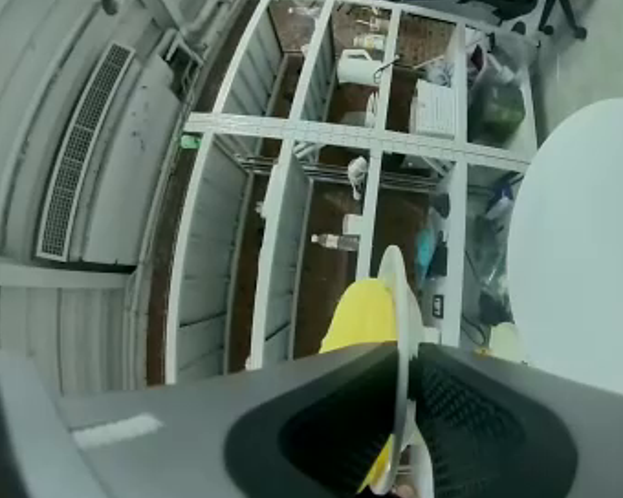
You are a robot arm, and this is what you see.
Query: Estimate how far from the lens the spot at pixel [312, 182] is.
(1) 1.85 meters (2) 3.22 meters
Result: (1) 1.85 meters
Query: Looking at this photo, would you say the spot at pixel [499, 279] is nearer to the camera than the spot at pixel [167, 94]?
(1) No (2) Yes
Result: (2) Yes
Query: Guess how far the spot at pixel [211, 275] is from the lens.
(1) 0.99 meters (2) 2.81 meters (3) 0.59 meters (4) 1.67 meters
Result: (4) 1.67 meters
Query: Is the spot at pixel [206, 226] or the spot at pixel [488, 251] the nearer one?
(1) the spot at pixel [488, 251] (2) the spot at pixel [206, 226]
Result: (1) the spot at pixel [488, 251]
